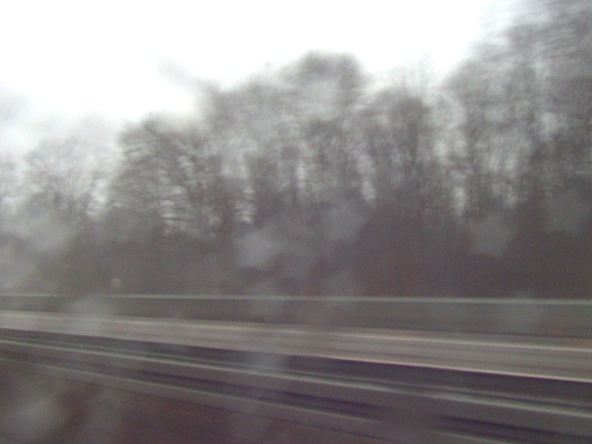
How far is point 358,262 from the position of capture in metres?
4.13

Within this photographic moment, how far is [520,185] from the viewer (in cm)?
3650

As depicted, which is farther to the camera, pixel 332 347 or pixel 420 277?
pixel 332 347

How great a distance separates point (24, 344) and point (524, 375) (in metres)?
6.02

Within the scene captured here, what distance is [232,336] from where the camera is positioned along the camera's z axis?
4.82 metres

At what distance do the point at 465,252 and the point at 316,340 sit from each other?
1.27m

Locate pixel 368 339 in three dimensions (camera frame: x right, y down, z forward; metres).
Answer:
(0.47, 0.73, 3.97)

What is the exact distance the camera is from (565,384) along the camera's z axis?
367 cm

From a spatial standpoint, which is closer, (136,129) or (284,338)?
(136,129)

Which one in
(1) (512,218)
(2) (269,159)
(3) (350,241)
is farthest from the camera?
(2) (269,159)

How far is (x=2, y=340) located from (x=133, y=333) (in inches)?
104

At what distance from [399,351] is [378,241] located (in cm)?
70

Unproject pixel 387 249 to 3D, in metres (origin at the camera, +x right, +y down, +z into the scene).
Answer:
(0.58, 0.17, 3.96)

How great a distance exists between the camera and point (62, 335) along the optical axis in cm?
752

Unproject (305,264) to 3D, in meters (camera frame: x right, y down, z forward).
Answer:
(0.07, 0.31, 4.58)

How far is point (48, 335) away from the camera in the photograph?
8.12 m

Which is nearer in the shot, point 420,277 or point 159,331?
point 420,277

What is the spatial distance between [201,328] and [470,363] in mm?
2306

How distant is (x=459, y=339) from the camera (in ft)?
12.0

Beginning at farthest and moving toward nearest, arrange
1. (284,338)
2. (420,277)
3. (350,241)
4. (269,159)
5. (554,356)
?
(269,159), (284,338), (350,241), (420,277), (554,356)

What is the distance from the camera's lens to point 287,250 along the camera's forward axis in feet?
13.7

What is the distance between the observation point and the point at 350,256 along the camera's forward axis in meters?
4.09

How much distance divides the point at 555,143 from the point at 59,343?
1326 inches
